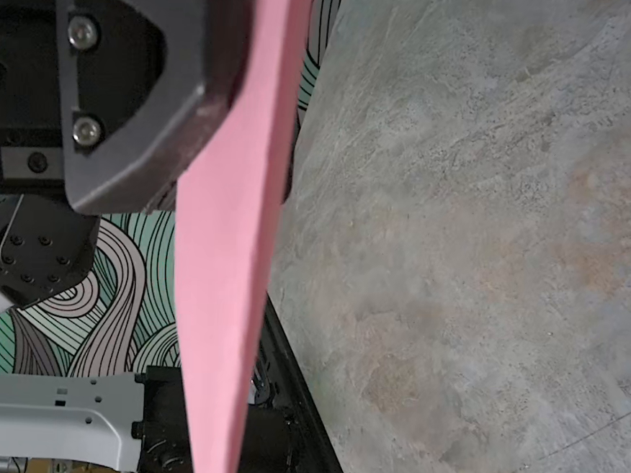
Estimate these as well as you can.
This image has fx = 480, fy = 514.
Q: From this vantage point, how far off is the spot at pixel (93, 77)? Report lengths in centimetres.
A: 10.7 centimetres
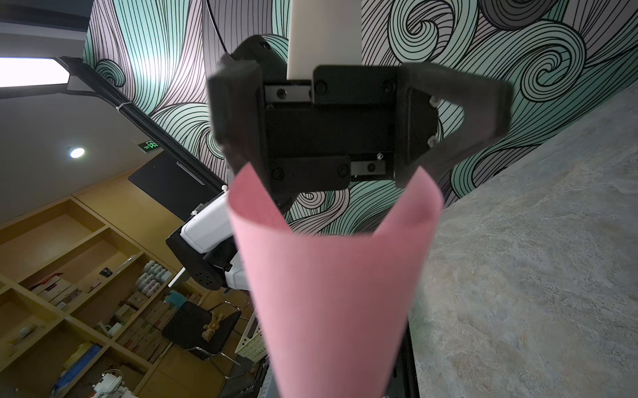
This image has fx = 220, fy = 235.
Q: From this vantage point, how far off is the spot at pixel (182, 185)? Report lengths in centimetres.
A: 76.2 centimetres
